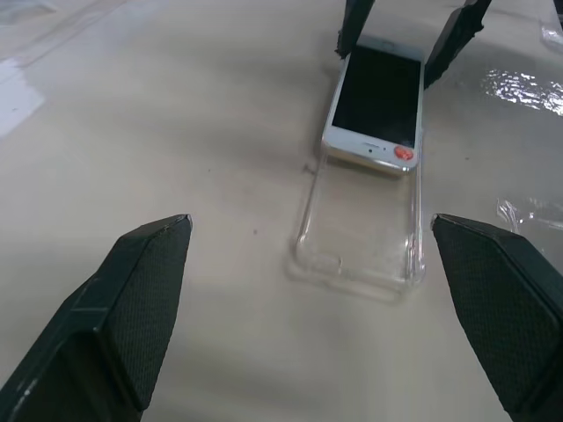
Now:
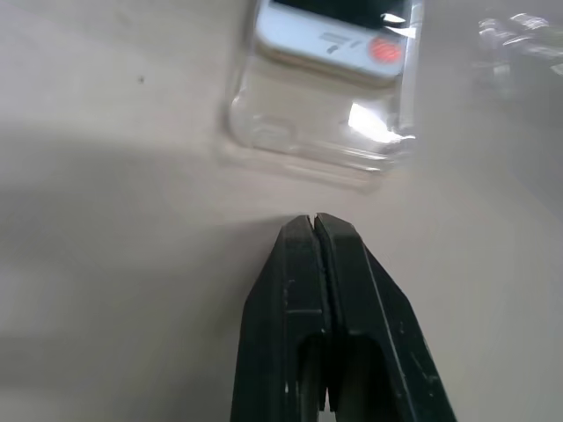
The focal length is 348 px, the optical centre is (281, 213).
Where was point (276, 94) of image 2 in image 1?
[329, 232]
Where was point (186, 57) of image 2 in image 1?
[270, 205]
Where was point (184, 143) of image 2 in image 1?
[265, 262]
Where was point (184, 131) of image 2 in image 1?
[266, 254]
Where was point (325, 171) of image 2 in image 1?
[362, 289]
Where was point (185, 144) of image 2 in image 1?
[266, 262]
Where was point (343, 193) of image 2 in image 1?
[375, 306]
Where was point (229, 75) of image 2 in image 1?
[298, 218]
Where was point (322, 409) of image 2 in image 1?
out of view
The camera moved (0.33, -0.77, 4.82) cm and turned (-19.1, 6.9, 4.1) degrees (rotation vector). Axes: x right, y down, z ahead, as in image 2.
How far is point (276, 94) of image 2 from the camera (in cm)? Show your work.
In image 1: (329, 232)
Lens distortion: small
Corrected for the turn = (329, 232) rotated by (19.1, -6.9, -4.1) degrees = (284, 112)
Disparity in y = 112 - 94 = 18 px
Pixels from centre = 112 - 213 = -101 px
Depth = (focal length · move down - pixels from centre · move ahead) / disparity = (348 · (-0.77) - (-101) · 4.82) / 18 = (-267.96 - (-486.82)) / 18 = 218.86 / 18 = 12.2 cm
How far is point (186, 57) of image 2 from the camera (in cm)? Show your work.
In image 1: (270, 205)
Lens distortion: small
Corrected for the turn = (270, 205) rotated by (19.1, -6.9, -4.1) degrees = (220, 85)
Disparity in x = 220 - 186 = 34 px
Pixels from centre = 220 - 281 = -61 px
Depth = (focal length · move right - pixels from centre · move ahead) / disparity = (348 · 0.33 - (-61) · 4.82) / 34 = (114.84 - (-294.02)) / 34 = 408.86 / 34 = 12.0 cm
